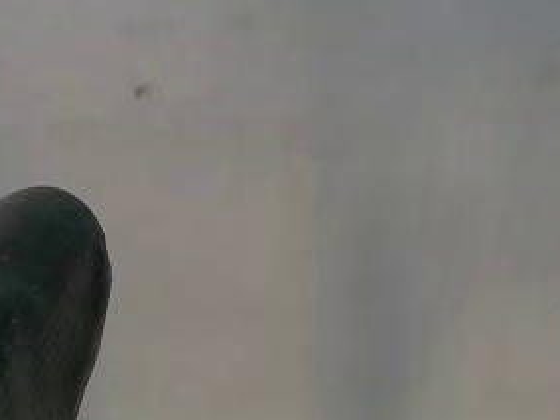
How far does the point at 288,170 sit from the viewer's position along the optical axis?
2.260 ft

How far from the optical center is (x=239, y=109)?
0.664 metres

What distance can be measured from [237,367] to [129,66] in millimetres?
330

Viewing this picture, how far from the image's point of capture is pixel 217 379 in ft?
2.720

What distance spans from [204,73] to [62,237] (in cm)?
57.2

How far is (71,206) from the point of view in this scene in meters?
0.099

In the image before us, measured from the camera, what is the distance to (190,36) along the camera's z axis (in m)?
0.635

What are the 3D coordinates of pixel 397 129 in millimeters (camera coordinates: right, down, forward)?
(96, -66, 657)

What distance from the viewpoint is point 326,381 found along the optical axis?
814 millimetres

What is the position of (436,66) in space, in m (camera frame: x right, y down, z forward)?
(0.122, -0.112, 0.625)

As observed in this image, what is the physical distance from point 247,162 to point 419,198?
0.150m

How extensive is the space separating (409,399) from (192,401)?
22.7cm

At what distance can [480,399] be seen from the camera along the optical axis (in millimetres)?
802

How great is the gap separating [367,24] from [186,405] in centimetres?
45.4

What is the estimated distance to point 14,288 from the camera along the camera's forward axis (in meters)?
0.076

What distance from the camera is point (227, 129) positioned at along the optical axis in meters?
0.675

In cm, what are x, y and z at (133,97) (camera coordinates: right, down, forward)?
(-12.1, -9.3, 66.9)
